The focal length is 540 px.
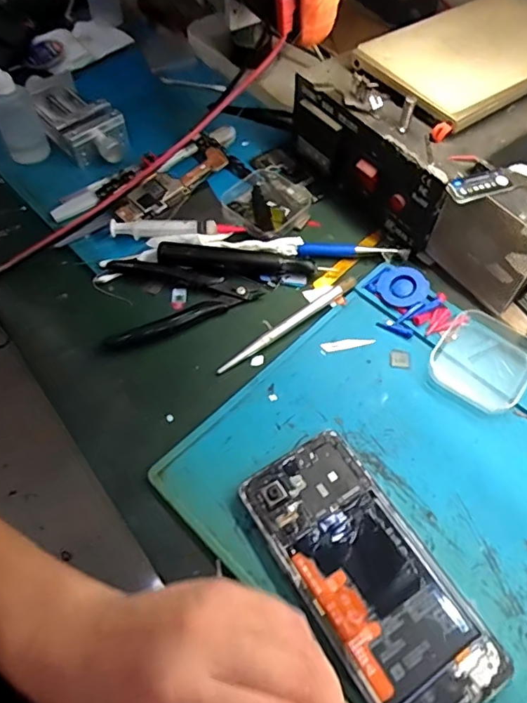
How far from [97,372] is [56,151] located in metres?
0.253

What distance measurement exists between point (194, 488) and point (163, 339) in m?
0.117

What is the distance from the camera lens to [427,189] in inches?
15.23

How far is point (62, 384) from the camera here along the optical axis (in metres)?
0.383

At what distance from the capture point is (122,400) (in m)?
0.379

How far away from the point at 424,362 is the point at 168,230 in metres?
0.227

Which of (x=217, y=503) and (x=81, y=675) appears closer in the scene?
(x=81, y=675)

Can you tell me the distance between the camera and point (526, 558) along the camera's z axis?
0.322 m

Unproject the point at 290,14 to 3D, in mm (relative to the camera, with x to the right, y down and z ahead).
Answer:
(18, -226, 355)

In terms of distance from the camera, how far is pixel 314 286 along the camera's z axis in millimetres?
431

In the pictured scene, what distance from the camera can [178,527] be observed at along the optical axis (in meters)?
0.339

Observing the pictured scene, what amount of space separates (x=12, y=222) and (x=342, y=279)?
0.285 metres

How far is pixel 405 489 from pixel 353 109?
281 millimetres

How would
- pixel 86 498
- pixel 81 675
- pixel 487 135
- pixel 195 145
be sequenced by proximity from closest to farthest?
pixel 81 675 → pixel 487 135 → pixel 195 145 → pixel 86 498

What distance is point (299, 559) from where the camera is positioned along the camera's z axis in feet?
1.028

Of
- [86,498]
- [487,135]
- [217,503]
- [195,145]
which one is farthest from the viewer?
[86,498]

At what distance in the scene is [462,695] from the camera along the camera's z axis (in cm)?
27.9

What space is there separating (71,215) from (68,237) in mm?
40

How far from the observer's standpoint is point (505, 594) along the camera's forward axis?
1.020 ft

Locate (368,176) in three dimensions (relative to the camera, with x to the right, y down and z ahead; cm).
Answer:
(8.4, -14.0, 42.8)

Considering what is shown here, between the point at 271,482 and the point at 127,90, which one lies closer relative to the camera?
the point at 271,482

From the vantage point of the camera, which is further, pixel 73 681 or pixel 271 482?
pixel 271 482

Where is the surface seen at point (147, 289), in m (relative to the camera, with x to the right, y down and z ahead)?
(-0.092, -0.049, 0.433)
